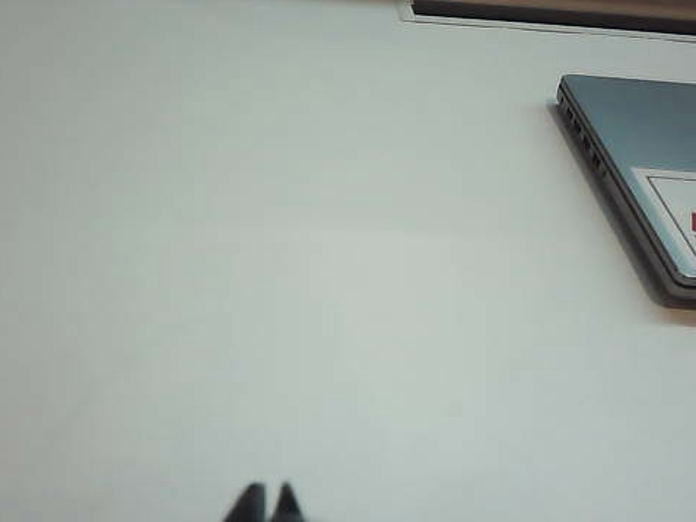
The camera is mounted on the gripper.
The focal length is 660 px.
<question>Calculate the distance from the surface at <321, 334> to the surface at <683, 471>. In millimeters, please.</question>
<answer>149 mm</answer>
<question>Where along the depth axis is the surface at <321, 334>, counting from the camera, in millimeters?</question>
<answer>290 mm</answer>
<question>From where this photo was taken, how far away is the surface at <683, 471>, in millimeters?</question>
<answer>252 mm</answer>
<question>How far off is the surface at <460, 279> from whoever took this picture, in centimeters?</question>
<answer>32.8 cm</answer>
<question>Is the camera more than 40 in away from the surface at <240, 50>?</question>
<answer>no</answer>
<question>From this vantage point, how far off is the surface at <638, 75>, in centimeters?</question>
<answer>55.2 cm</answer>
